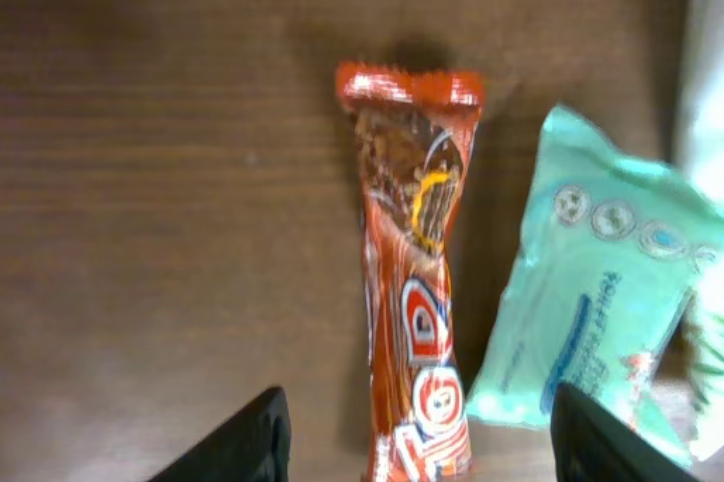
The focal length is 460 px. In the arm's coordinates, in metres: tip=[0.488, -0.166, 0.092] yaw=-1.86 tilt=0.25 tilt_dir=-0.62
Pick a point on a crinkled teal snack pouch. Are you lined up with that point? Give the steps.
Crinkled teal snack pouch: pixel (624, 234)
Going straight down, the gripper lands at: (405, 294)
Error right in the image ≈ 0.068 m
Error up in the image ≈ 0.028 m
Image right, in the arm's axes = (cos(yaw), sin(yaw)) = (cos(-1.86), sin(-1.86)) = (-0.285, -0.958)
Image up, in the arm's axes = (-sin(yaw), cos(yaw)) = (0.958, -0.285)
Move = error right * image right + error up * image up = 0.068 * (-0.285, -0.958) + 0.028 * (0.958, -0.285) = (0.007, -0.073) m
Target = tip + move = (0.488, -0.166) + (0.007, -0.073) = (0.495, -0.239) m
Distance to move = sqrt(0.007^2 + (-0.073)^2) = 0.073 m
Lined up (within 0.02 m)? 0.073 >= 0.02, so no
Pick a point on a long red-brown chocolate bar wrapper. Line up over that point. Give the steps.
Long red-brown chocolate bar wrapper: pixel (414, 112)
Going straight down, the gripper lands at: (405, 294)
Error right in the image ≈ 0.003 m
Error up in the image ≈ 0.064 m
Image right, in the arm's axes = (cos(yaw), sin(yaw)) = (cos(-1.86), sin(-1.86)) = (-0.285, -0.958)
Image up, in the arm's axes = (-sin(yaw), cos(yaw)) = (0.958, -0.285)
Move = error right * image right + error up * image up = 0.003 * (-0.285, -0.958) + 0.064 * (0.958, -0.285) = (0.060, -0.021) m
Target = tip + move = (0.488, -0.166) + (0.060, -0.021) = (0.548, -0.187) m
Distance to move = sqrt(0.060^2 + (-0.021)^2) = 0.064 m
Already lined up (within 0.02 m)? 0.064 >= 0.02, so no
